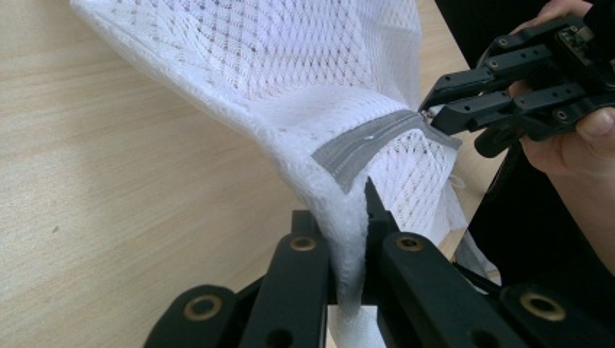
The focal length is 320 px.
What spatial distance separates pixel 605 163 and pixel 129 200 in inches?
11.53

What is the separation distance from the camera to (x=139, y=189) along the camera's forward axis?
135 mm

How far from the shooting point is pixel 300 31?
0.628ft

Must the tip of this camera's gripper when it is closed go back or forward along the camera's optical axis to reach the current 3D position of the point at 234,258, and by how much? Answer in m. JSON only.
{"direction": "forward", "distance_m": 0.040}

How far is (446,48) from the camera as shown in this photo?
430mm

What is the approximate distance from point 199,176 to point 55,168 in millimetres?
56

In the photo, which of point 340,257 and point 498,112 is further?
point 498,112

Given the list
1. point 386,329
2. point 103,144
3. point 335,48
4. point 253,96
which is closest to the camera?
point 386,329

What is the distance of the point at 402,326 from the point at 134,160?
12.5cm

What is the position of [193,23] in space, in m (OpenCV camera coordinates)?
(-0.056, -0.075, 0.156)

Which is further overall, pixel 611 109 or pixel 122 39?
pixel 611 109

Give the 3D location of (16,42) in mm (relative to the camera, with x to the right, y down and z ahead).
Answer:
(-114, -52, 123)

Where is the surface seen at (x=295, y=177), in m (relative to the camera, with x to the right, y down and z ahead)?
(-0.003, 0.001, 0.090)

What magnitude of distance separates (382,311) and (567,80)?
0.20m

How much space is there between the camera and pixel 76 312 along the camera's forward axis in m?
0.11

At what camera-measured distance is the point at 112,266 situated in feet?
0.39

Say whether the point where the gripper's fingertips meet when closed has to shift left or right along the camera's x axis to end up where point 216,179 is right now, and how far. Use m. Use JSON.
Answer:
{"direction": "left", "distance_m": 0.056}

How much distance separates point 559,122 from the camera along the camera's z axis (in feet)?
0.58

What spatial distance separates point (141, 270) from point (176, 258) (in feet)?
0.05

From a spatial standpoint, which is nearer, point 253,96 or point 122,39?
point 122,39

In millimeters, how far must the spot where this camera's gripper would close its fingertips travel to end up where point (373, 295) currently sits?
42

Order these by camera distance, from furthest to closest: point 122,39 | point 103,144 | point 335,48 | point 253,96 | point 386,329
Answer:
1. point 335,48
2. point 253,96
3. point 103,144
4. point 122,39
5. point 386,329

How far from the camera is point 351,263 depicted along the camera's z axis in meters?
0.08

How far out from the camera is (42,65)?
126 mm

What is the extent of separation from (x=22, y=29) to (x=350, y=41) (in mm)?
171

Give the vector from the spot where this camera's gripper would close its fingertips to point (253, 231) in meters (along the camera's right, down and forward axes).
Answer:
(-0.038, 0.023, 0.051)

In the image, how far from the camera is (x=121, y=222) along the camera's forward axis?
0.13m
